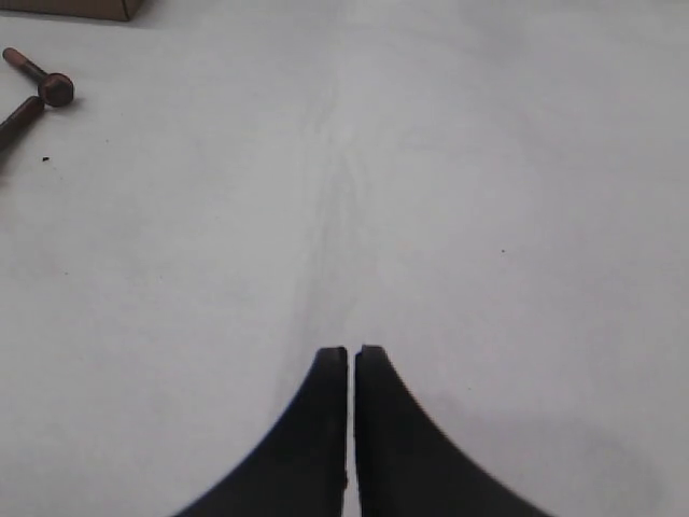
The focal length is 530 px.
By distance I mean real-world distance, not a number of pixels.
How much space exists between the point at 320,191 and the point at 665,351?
0.608ft

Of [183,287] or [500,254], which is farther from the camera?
[500,254]

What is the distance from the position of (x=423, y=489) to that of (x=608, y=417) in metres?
0.182

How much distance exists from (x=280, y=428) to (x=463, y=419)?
5.61 inches

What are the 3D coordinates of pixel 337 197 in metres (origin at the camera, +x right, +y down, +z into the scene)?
(-0.009, -0.021, 0.290)

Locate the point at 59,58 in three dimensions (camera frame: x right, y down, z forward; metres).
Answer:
(-0.196, -0.118, 0.353)

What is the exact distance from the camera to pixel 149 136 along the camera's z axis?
0.309 meters

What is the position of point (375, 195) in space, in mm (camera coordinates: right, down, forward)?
(12, -22, 293)

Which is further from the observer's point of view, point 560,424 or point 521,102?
point 521,102

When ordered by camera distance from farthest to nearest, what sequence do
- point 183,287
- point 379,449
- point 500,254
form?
point 500,254, point 183,287, point 379,449

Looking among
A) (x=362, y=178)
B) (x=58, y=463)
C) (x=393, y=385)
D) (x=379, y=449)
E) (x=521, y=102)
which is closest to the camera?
(x=379, y=449)

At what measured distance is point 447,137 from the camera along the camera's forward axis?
33.4 cm

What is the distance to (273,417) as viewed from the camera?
0.206 m

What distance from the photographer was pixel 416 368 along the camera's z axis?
0.739ft

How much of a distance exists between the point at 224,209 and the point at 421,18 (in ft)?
0.853

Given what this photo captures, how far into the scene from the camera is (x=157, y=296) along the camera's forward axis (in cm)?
23.8

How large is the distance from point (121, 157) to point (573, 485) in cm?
27.0

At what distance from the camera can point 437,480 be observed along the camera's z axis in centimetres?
7.2

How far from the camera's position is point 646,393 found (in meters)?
0.228

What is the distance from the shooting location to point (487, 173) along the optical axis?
0.314 m

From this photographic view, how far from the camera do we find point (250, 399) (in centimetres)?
21.0

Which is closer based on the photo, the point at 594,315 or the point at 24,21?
the point at 594,315

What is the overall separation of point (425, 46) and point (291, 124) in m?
0.144
